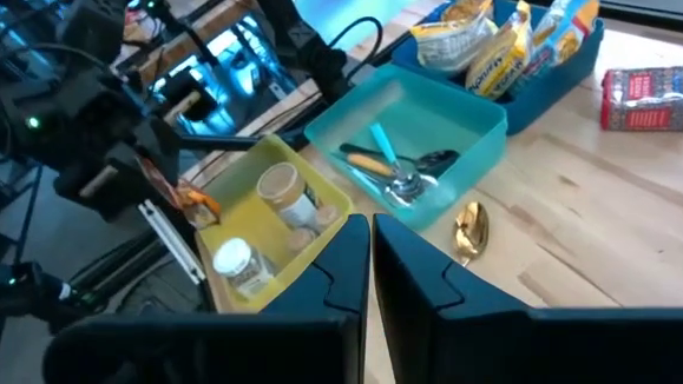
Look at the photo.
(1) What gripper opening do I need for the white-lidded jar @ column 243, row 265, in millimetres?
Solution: 44 mm.
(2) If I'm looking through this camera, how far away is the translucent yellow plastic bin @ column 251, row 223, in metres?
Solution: 0.627 m.
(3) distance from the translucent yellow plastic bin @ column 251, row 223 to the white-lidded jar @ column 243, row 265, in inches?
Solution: 7.8 in.
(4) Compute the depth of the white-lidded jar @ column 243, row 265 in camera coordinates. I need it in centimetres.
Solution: 43.3 cm.
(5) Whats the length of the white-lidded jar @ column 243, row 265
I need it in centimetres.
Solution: 6.9 cm.
